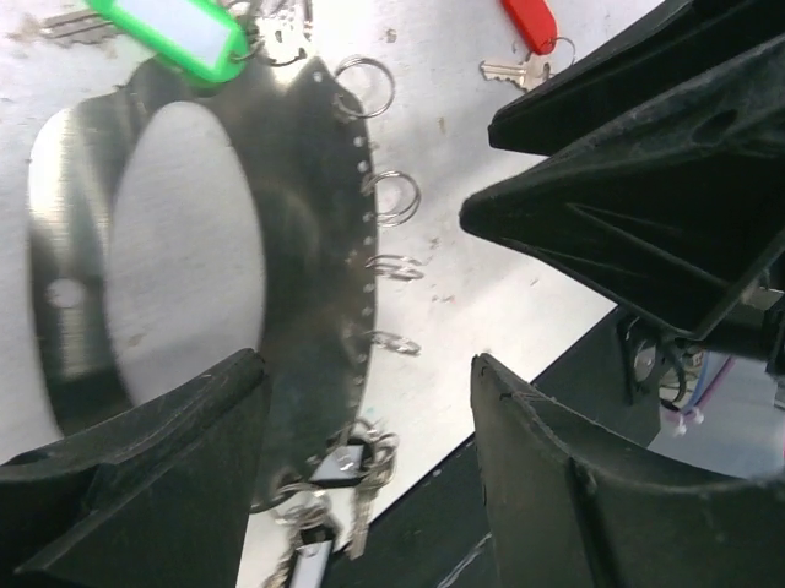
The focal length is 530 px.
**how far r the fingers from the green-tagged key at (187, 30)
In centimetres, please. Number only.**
11.3

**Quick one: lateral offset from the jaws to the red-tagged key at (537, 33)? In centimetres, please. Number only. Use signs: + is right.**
7.7

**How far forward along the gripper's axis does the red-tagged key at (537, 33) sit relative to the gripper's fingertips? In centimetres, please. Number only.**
18.2

